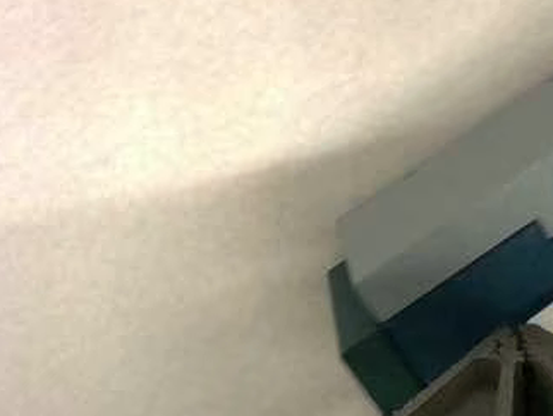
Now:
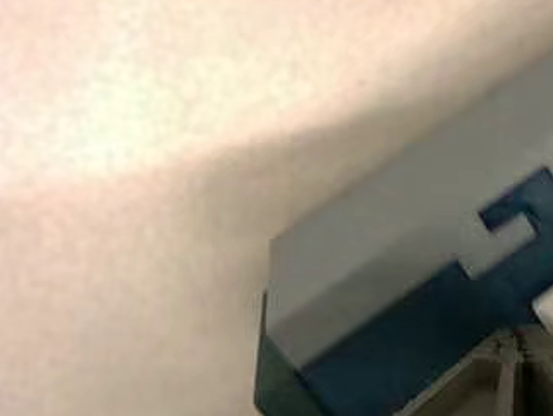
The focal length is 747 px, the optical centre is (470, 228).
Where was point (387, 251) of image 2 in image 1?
[470, 209]
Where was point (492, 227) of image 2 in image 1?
out of view
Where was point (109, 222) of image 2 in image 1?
[178, 201]
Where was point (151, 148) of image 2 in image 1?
[221, 130]
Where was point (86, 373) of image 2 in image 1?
[152, 350]
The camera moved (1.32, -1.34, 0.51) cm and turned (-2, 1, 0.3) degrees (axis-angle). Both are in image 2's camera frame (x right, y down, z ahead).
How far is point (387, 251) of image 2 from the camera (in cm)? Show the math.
Match in image 1: (470, 209)
Lens distortion: small
Without the rotation = (470, 209) rotated by (2, -1, -0.3) degrees = (457, 183)
Parallax in x = 457 − 387 = 70 px
Pixels from centre = 457 − 470 = -13 px
Depth = (focal length × move right − pixels from centre × move ahead) ÷ parallax = (747 × 1.32 − (-13) × 0.51) ÷ 70 = (986.04 − (-6.63)) ÷ 70 = 992.67 ÷ 70 = 14.2 cm
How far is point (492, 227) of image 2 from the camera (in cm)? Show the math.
Match in image 1: out of view, so can't triangulate
Depth by eye ≈ 14.6 cm
